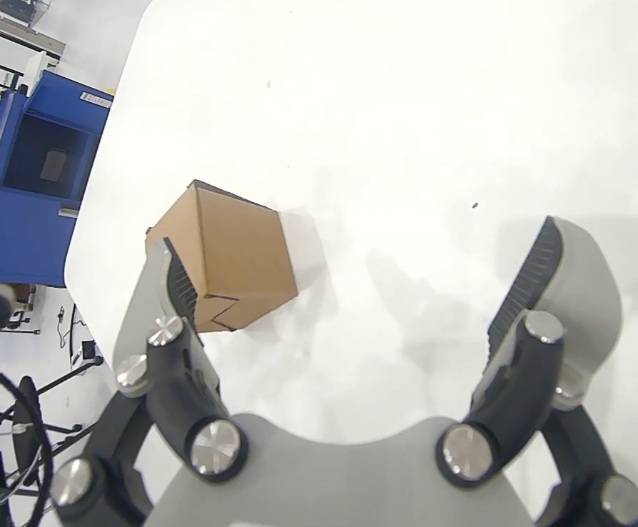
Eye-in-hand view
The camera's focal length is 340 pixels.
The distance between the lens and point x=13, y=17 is 425 centimeters.
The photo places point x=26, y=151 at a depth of 117 centimeters.
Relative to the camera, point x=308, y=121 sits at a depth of 29 centimeters.
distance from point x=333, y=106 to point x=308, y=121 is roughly 3 centimeters
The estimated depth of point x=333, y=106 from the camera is 27 centimeters.
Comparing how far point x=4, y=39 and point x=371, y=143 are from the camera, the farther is point x=4, y=39.
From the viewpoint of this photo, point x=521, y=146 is 18 centimeters away.
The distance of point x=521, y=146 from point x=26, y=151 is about 155 centimeters.
